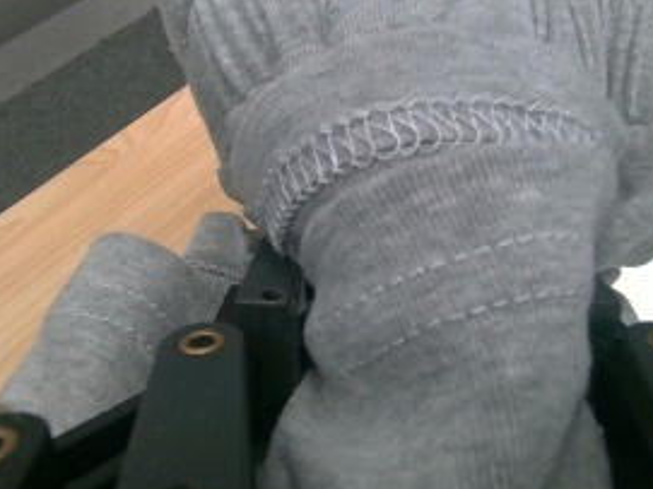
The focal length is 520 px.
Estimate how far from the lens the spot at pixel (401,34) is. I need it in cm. About 7.5cm
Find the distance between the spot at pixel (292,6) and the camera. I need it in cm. About 8.2cm
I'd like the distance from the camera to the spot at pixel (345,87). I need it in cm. About 7.3cm
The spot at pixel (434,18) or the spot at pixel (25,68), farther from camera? The spot at pixel (25,68)
